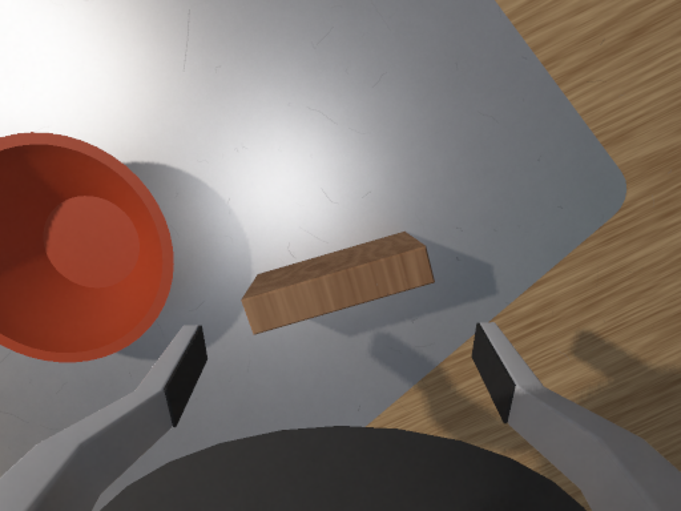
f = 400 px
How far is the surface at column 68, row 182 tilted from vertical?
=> Around 42 deg.
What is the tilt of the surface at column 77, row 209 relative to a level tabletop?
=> Around 0 deg.
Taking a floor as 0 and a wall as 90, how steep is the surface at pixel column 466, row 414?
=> Around 0 deg.
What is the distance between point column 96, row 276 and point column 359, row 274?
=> Around 129 millimetres.
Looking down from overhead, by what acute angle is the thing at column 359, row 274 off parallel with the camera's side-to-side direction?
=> Around 16 deg.
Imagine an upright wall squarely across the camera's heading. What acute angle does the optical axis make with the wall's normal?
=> Around 78 deg.
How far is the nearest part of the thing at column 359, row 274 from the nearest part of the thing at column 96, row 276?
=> Around 31 millimetres.
